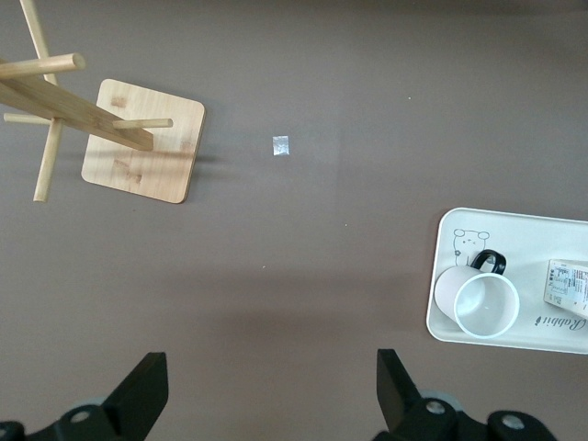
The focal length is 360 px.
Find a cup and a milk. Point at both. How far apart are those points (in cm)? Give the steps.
Cup: at (485, 303), depth ≈ 57.6 cm
Milk: at (568, 286), depth ≈ 54.4 cm
Difference in the image plane ≈ 11.6 cm
Depth difference = 57.6 - 54.4 = 3.2 cm
Distance = √(difference in the image plane² + depth difference²) = √(11.6² + 3.2²) = 12.0 cm
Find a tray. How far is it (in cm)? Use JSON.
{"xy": [444, 255], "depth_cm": 57.6}
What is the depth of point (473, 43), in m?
0.554
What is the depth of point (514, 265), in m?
0.582
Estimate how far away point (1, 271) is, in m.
0.556
